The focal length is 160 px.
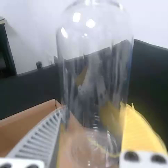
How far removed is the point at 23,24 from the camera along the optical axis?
1726mm

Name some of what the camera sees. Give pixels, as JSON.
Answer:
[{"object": "clear bottle", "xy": [94, 77]}]

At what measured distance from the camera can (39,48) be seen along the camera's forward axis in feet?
5.969

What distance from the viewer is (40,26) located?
5.223 feet

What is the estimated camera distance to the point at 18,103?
1.216 ft

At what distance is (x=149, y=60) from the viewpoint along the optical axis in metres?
0.606

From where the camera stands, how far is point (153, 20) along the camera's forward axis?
62.4 cm

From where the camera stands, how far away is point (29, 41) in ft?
5.962

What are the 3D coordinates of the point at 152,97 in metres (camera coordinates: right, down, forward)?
(0.170, 0.033, 0.388)

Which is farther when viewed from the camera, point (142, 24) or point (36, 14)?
point (36, 14)

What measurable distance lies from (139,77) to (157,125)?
0.206 meters

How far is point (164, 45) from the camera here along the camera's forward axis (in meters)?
0.618

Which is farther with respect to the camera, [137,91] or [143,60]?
[143,60]

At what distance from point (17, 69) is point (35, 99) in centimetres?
172.7

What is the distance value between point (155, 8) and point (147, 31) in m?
0.092

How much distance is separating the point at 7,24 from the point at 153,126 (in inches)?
72.18

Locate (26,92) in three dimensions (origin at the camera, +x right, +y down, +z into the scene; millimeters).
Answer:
(-148, 21, 413)

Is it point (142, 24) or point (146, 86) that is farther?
point (142, 24)
